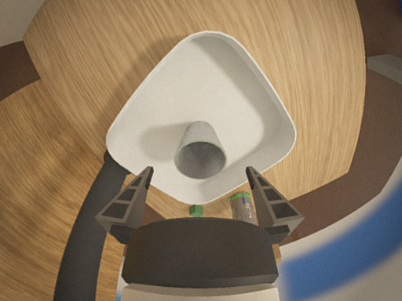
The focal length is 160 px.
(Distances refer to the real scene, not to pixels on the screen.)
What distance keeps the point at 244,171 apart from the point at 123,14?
40.7 cm

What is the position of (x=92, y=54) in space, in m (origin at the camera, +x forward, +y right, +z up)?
(0.210, -0.209, 0.185)

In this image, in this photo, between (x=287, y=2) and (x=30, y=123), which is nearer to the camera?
(x=287, y=2)

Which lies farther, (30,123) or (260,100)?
(30,123)

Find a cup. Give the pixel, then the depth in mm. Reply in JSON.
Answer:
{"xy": [200, 153], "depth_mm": 325}

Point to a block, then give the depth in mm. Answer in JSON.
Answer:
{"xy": [196, 211], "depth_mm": 467}

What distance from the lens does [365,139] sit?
1.269 meters

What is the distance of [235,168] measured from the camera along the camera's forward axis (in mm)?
380

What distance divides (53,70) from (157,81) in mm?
269

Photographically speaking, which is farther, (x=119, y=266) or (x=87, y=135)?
(x=119, y=266)

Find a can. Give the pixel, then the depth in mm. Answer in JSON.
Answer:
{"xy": [242, 208], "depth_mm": 406}

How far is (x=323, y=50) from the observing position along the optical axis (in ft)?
0.670

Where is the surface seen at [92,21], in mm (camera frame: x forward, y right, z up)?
(169, -201, 239)

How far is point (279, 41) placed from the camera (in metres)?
0.210

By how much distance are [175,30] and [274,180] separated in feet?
1.476

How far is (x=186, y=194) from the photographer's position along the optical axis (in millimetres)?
395

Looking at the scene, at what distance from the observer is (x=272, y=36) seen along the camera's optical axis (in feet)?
0.672

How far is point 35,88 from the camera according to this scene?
1.313ft

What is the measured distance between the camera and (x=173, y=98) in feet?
0.912

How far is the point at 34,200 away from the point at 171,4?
732 millimetres

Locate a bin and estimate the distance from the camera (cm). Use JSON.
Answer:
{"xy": [211, 99], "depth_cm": 28.1}
